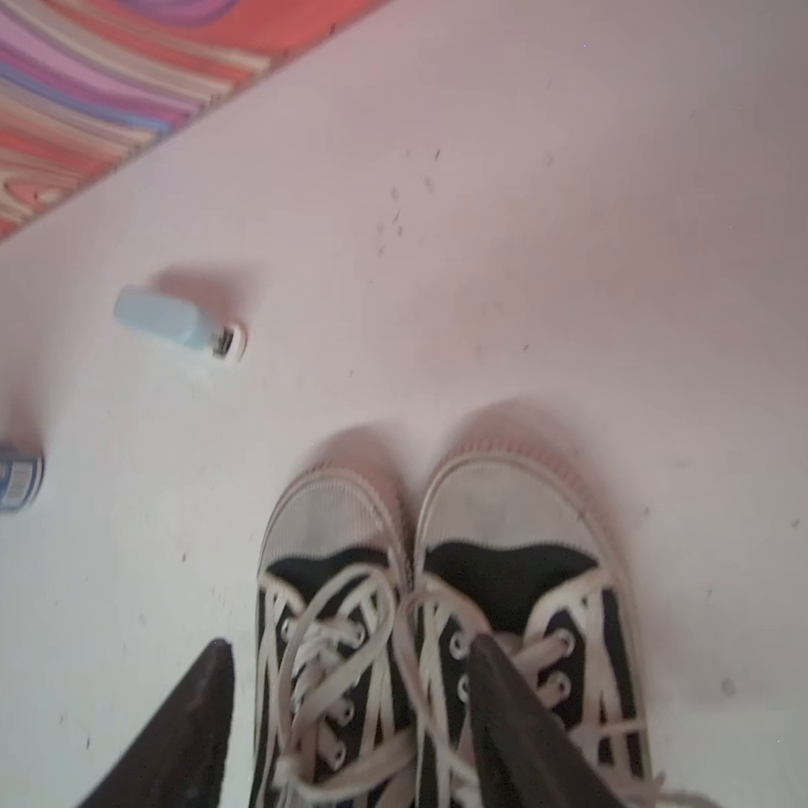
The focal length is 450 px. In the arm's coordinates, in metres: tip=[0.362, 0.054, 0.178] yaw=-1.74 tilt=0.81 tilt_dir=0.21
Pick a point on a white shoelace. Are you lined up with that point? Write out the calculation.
White shoelace: pixel (314, 677)
Spot straight below the gripper: (458, 596)
Error right in the image ≈ -0.072 m
Error up in the image ≈ -0.039 m
Image right, in the arm's axes = (cos(yaw), sin(yaw)) = (cos(-1.74), sin(-1.74)) = (-0.168, -0.986)
Image up, in the arm's axes = (-sin(yaw), cos(yaw)) = (0.986, -0.168)
Move = error right × image right + error up × image up = -0.072 × (-0.168, -0.986) + (-0.039) × (0.986, -0.168) = (-0.026, 0.078) m
Goal = tip + move = (0.362, 0.054) + (-0.026, 0.078) = (0.336, 0.132) m
Length of the move = √((-0.026)² + 0.078²) = 0.082 m
Lined up (within 0.02 m)? 0.082 ≥ 0.02, so no
